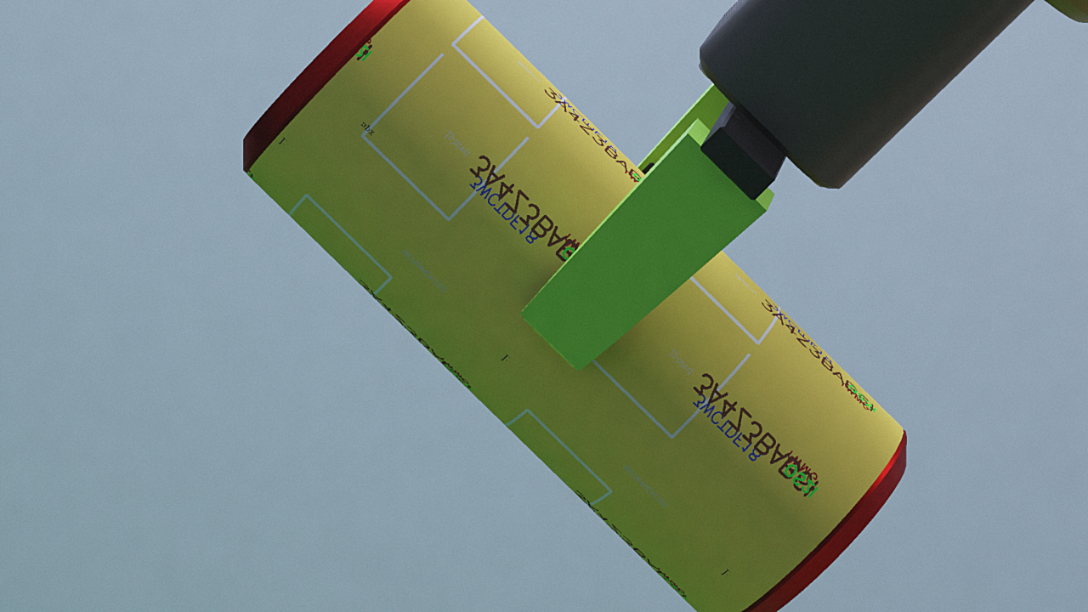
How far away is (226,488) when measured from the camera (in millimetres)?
3766

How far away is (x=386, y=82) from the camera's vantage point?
57.2 centimetres

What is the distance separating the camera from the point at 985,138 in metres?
3.627

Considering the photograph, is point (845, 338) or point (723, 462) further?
point (845, 338)

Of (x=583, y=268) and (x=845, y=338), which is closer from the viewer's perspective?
(x=583, y=268)

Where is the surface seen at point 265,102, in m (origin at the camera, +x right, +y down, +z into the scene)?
(-0.333, -0.243, 3.737)

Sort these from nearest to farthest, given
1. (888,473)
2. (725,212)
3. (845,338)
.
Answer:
1. (725,212)
2. (888,473)
3. (845,338)

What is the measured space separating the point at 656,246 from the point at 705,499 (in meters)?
0.053

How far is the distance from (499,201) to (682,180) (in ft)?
0.133

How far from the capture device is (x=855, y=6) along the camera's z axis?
0.549 m

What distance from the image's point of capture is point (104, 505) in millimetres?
3787

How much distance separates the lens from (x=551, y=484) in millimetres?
3714

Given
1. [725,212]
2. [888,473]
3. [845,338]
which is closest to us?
[725,212]

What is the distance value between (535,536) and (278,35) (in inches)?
26.45

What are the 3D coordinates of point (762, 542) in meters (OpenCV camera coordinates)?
(0.040, 0.044, 0.579)

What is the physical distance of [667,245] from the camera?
555mm

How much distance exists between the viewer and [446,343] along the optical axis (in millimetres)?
587

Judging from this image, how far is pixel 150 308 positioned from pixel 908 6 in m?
3.266

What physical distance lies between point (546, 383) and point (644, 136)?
3110 millimetres

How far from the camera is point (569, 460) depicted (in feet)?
1.928

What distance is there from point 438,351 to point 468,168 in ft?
0.128

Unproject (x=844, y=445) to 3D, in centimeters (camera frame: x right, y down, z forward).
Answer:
(5.6, 2.6, 58.2)

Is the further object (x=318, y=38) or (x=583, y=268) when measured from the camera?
(x=318, y=38)
